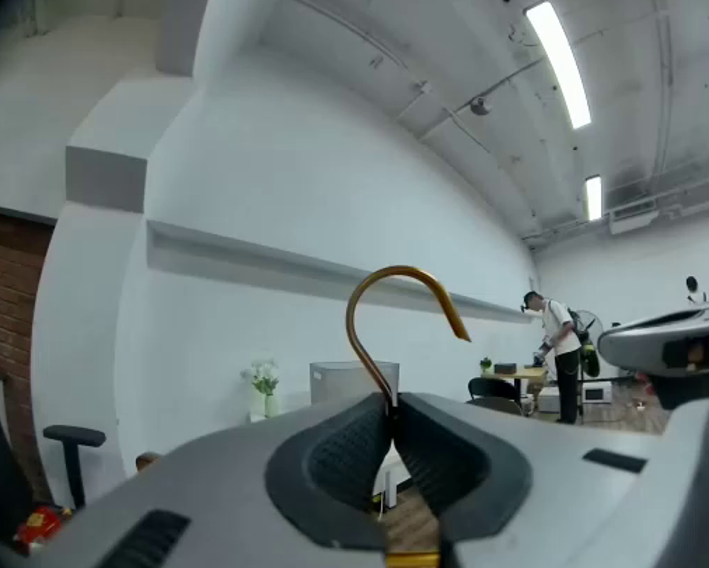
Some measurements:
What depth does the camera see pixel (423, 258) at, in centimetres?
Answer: 149 centimetres
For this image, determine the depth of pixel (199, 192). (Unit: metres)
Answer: 0.79 metres
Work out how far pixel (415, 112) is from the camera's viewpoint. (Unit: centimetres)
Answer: 169 centimetres
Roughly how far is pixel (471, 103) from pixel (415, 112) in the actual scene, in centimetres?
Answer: 56 centimetres
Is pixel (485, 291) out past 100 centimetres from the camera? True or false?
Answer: true
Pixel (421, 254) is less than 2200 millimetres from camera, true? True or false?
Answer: true
